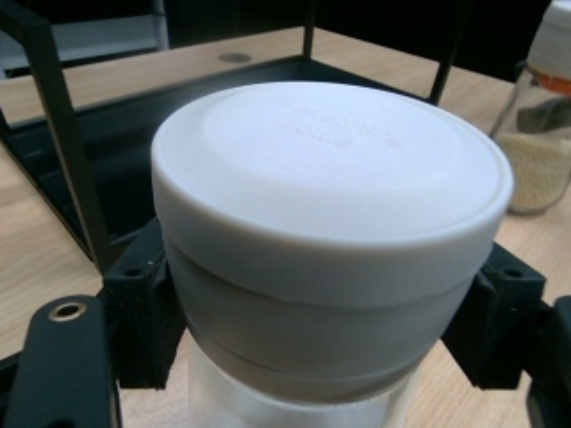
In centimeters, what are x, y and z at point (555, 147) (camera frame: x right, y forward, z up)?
(15.0, 22.3, 3.7)

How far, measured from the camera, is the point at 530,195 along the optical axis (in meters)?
0.237

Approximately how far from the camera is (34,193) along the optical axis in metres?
0.219

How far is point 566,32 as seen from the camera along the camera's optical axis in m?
0.195

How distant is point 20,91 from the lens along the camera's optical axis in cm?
34.6

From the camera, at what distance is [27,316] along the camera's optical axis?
153mm

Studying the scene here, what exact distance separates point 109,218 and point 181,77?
258 millimetres

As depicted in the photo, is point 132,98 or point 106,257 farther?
point 132,98

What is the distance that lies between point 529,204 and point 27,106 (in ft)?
1.279

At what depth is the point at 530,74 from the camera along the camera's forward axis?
0.220 metres

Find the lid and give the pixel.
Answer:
(331, 170)

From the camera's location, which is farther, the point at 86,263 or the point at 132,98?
the point at 132,98

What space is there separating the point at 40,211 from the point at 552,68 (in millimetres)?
283

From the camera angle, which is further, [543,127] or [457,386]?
[543,127]

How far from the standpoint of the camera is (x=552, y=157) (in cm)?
22.6

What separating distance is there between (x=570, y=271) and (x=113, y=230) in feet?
0.769

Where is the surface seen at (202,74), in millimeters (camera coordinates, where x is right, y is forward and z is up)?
(-91, 420, 154)

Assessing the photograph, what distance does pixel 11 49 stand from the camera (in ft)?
4.846
